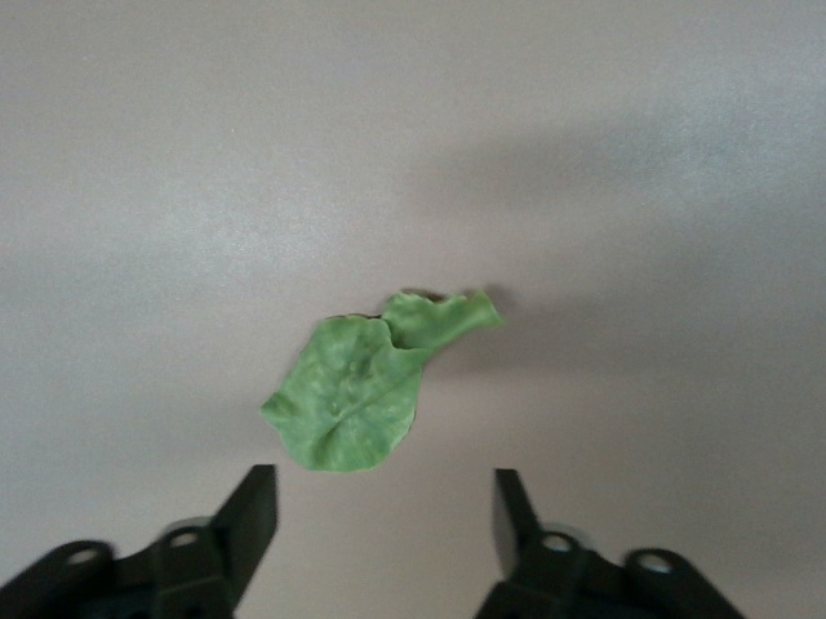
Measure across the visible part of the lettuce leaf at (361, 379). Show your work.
Real size ≈ 12.2 cm
Opposite edges: (295, 459), (428, 299)
Apparent size = √((428 − 295)² + (459 − 299)²) = 208 px
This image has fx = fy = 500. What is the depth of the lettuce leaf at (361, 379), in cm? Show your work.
Depth = focal length × real size ÷ apparent size = 500 × 12.2 ÷ 208 = 29.3 cm
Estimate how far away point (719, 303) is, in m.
0.264
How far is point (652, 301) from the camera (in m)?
0.265
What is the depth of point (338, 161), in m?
0.254
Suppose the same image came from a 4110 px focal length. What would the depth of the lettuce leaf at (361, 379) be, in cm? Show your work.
Depth = focal length × real size ÷ apparent size = 4110 × 12.2 ÷ 208 = 241.1 cm
